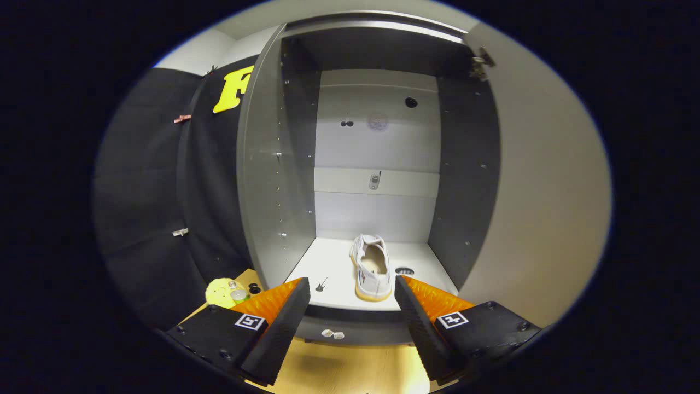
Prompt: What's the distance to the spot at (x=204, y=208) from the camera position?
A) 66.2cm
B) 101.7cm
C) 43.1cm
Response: A) 66.2cm

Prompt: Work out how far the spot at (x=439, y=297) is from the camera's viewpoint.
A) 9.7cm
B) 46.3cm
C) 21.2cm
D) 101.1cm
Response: A) 9.7cm

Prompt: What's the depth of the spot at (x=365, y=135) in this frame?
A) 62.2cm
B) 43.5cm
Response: B) 43.5cm

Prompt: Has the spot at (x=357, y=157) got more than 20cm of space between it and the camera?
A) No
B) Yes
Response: B) Yes

